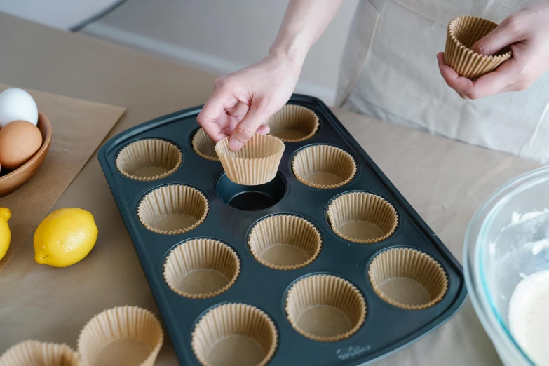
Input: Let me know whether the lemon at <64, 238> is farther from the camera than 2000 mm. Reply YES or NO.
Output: NO
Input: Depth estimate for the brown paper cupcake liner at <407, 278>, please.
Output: around 706 mm
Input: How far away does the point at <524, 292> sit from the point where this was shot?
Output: around 669 mm
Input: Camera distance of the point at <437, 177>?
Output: around 806 mm
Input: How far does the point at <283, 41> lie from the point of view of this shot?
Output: around 780 mm
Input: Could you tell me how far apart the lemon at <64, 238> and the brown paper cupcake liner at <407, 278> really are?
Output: around 317 mm
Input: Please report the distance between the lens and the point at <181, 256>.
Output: around 697 mm
